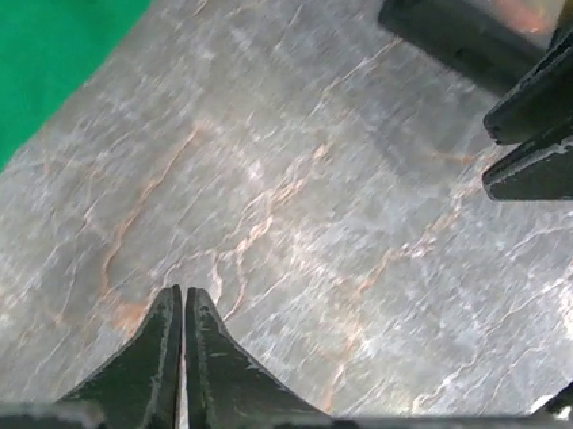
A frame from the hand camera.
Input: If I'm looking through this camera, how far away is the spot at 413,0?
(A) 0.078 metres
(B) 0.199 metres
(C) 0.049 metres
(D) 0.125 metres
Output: B
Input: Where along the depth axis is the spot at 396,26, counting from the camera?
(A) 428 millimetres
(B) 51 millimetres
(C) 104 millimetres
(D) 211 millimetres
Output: D
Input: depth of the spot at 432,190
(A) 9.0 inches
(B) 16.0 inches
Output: A
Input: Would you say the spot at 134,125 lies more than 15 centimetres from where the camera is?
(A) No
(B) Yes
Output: B
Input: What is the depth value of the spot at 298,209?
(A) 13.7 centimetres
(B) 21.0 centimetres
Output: B
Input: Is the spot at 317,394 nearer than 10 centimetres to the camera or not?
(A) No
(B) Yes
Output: A
